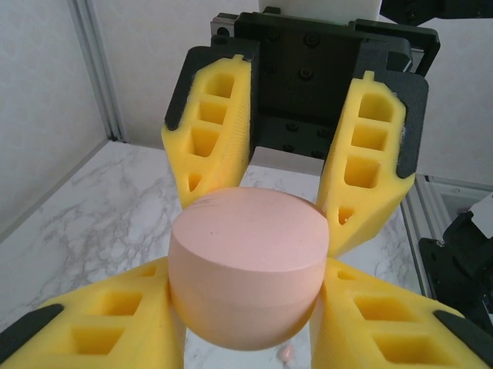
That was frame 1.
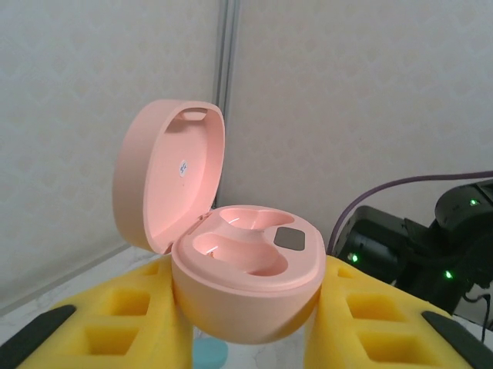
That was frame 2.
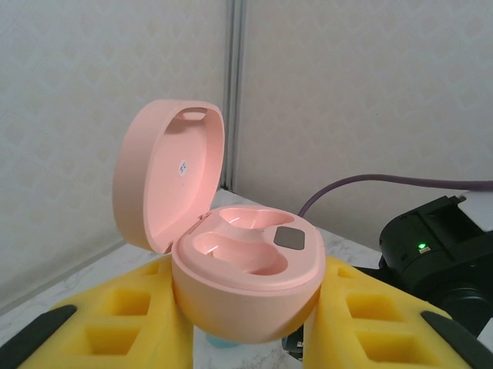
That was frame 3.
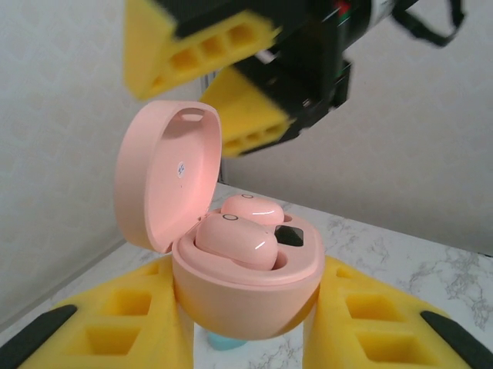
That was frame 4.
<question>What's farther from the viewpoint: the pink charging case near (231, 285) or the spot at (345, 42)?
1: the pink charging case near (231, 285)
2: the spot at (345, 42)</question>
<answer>2</answer>
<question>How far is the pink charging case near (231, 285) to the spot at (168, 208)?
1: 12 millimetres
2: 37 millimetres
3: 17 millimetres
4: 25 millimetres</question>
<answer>2</answer>
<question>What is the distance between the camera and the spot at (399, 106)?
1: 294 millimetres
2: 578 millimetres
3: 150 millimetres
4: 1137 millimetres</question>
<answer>2</answer>
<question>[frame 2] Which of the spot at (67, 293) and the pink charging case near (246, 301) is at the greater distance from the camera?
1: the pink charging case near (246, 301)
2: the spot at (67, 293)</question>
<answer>2</answer>
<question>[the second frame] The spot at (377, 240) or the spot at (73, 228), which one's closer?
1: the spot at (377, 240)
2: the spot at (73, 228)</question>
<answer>1</answer>
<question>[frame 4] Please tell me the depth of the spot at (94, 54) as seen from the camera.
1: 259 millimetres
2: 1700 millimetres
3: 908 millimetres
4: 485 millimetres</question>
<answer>4</answer>
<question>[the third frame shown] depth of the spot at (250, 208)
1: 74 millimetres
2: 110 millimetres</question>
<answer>2</answer>
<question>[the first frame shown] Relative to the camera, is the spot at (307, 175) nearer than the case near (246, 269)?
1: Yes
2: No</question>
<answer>2</answer>
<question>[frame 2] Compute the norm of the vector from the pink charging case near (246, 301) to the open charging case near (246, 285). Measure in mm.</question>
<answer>3 millimetres</answer>
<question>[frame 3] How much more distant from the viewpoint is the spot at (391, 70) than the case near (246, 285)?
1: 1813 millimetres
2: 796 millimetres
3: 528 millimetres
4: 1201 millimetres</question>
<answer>3</answer>
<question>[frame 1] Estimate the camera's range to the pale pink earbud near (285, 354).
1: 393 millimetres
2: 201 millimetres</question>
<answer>1</answer>
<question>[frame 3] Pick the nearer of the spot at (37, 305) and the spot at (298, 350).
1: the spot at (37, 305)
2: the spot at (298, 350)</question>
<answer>2</answer>
